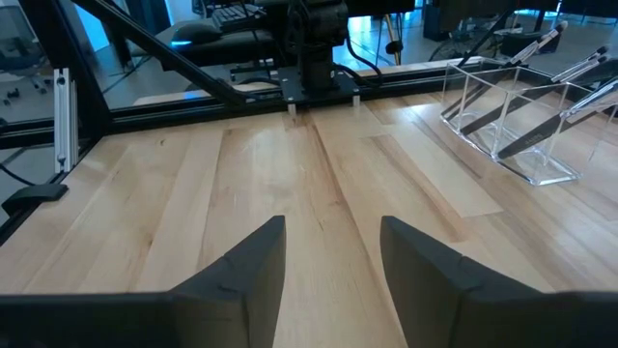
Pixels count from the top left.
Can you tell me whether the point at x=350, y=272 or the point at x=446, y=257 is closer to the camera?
The point at x=446, y=257
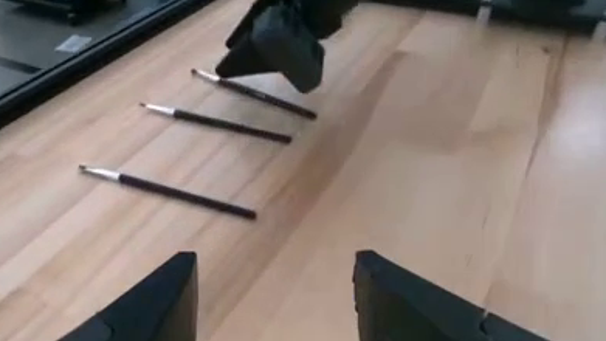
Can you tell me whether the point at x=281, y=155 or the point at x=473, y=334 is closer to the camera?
The point at x=473, y=334
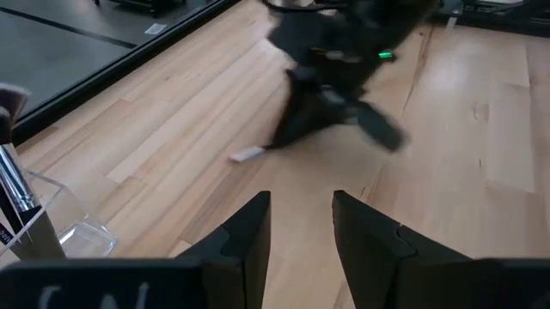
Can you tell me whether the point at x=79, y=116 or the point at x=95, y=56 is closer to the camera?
The point at x=79, y=116
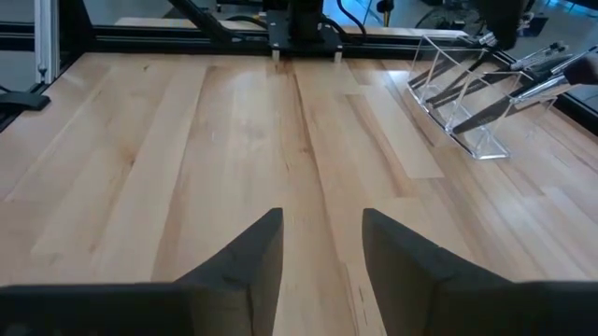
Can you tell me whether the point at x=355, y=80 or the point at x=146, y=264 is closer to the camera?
The point at x=146, y=264
